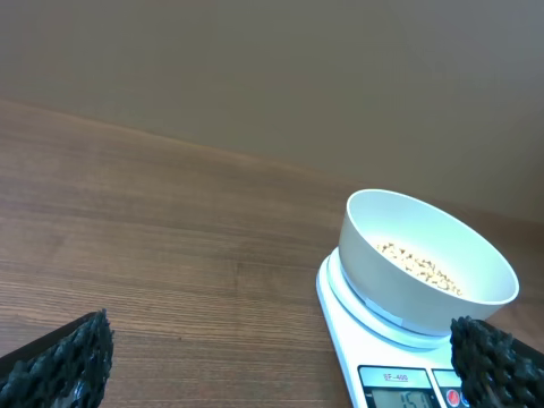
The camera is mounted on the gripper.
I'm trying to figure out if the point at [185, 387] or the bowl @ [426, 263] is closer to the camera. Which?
The point at [185, 387].
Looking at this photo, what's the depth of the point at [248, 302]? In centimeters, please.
Around 34.3 cm.
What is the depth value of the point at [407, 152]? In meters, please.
Around 0.666 m.
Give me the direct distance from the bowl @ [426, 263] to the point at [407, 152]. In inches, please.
Around 12.7 in.
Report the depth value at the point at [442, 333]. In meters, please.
Around 0.300 m.
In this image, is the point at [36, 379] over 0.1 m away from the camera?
No.
